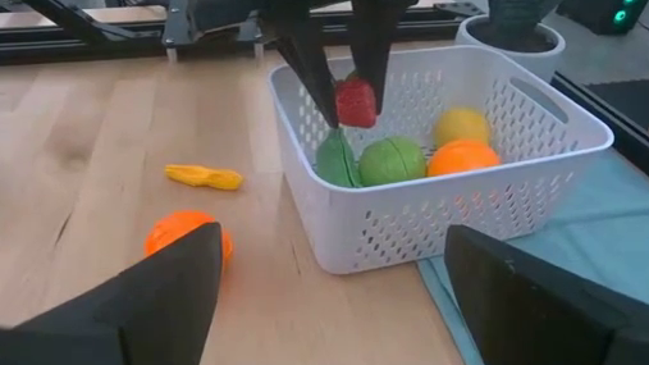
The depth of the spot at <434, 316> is 26.1 centimeters.
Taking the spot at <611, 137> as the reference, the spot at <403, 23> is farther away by 32.6 centimeters.
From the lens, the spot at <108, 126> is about 39.2 centimeters away.
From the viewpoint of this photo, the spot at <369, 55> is 28.2 centimeters away.
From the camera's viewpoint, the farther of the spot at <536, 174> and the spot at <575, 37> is the spot at <575, 37>.
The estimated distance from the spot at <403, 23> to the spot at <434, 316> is 44.7 centimeters.
